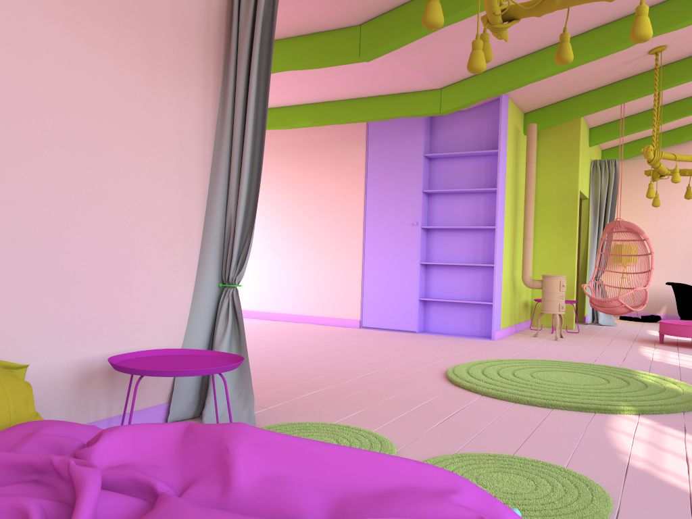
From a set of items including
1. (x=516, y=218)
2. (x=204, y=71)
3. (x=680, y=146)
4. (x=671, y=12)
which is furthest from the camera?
(x=680, y=146)

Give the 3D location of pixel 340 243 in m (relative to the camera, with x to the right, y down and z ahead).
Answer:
(-0.07, -0.32, 8.40)

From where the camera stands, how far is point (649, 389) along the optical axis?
14.4ft

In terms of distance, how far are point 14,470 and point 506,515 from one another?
115 cm

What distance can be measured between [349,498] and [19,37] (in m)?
2.30

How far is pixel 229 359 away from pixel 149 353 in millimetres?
397

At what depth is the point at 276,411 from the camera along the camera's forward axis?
143 inches

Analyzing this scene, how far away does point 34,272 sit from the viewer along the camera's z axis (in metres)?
2.59

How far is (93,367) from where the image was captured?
9.40 ft

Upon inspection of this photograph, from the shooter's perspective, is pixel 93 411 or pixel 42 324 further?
pixel 93 411

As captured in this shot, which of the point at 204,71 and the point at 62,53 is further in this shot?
the point at 204,71

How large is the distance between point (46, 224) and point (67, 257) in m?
0.18

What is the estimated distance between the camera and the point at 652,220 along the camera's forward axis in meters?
11.4

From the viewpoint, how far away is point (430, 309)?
26.3 ft

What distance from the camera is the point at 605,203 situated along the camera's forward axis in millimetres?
10014

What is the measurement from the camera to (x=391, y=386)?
4.44 metres

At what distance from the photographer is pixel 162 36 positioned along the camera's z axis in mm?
3178

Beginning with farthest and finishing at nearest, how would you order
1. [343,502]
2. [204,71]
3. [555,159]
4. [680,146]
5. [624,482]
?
1. [680,146]
2. [555,159]
3. [204,71]
4. [624,482]
5. [343,502]

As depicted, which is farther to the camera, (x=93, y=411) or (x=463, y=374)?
(x=463, y=374)

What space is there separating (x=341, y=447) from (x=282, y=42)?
187 inches

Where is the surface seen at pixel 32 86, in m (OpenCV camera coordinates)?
(-1.33, -0.77, 2.55)

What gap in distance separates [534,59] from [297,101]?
2.90m

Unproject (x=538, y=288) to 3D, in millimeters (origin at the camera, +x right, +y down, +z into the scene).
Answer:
(2521, 286, 7859)
